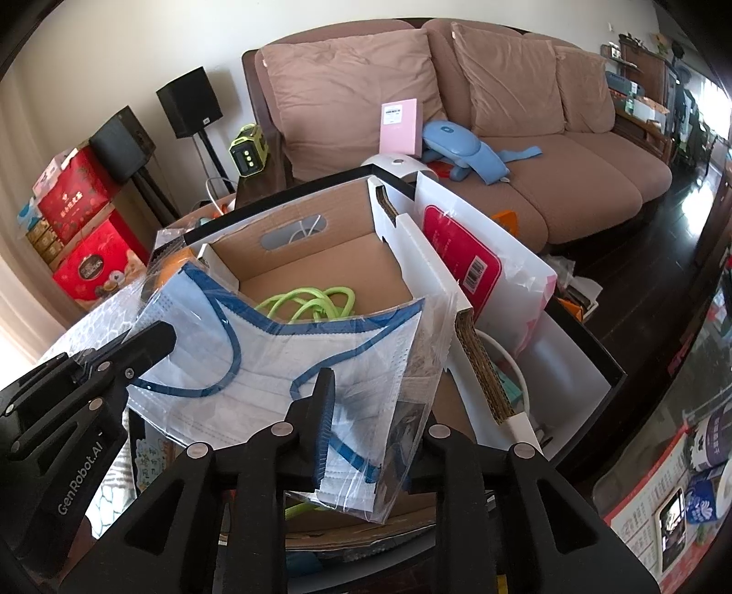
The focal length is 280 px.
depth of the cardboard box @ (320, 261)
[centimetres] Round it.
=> 28 centimetres
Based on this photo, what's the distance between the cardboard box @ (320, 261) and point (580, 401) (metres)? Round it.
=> 0.26 metres
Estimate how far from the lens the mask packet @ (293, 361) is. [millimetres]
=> 152 millimetres
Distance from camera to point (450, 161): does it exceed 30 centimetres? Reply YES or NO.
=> YES
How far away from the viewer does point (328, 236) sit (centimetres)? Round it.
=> 28 centimetres
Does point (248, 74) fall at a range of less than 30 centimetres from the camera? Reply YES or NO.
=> NO
